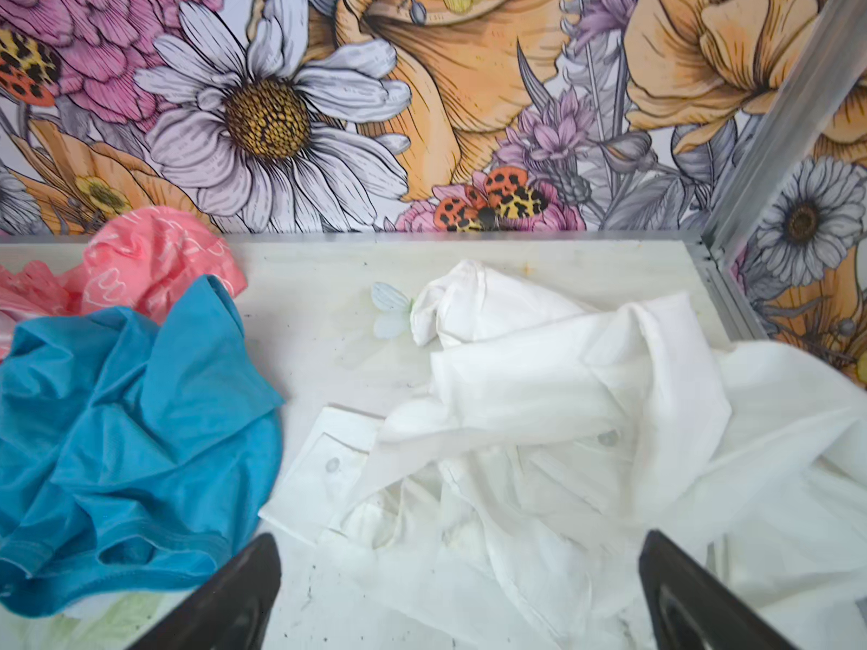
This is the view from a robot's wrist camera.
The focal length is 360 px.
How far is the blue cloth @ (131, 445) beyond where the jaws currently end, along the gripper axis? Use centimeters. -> around 15.0 cm
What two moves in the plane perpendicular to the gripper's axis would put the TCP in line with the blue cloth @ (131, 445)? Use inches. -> 9.5 in left, 3.8 in down
